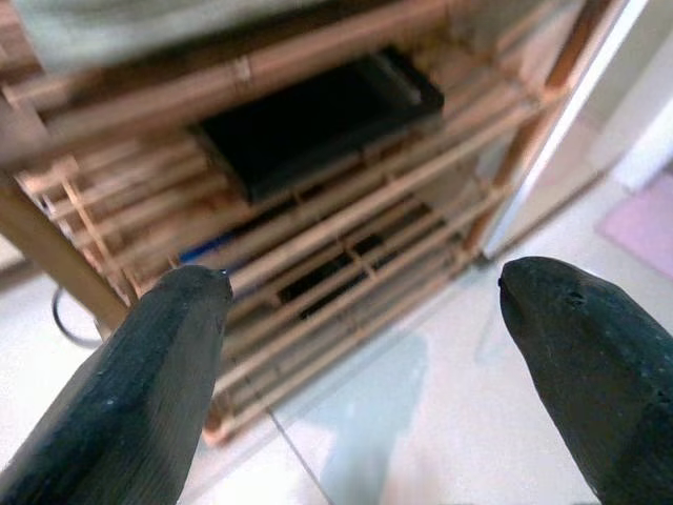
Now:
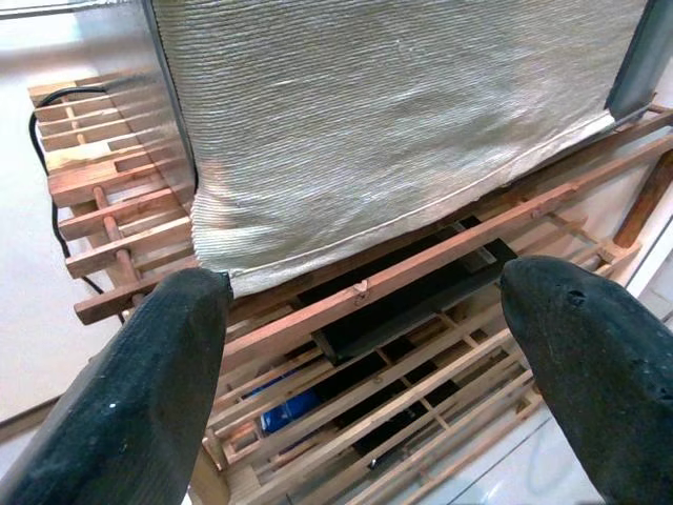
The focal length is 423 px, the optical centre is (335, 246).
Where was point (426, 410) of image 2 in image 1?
[352, 259]
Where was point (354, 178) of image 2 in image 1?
out of view
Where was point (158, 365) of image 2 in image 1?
on the gripper
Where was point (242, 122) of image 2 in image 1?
out of view
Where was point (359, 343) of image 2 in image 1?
[272, 178]
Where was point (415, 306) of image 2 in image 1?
[334, 142]
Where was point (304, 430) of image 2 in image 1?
[218, 264]
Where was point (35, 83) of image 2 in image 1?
out of view
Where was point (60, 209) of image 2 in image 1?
out of view
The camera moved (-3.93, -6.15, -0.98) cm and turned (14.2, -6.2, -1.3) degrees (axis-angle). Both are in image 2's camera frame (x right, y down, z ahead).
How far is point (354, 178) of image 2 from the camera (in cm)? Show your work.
Same point in image 1: out of view, so can't triangulate
Estimated depth ≈ 22.3 cm
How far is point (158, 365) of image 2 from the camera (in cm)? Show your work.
Same point in image 1: it moves with the camera, so can't triangulate
Estimated depth ≈ 6.3 cm
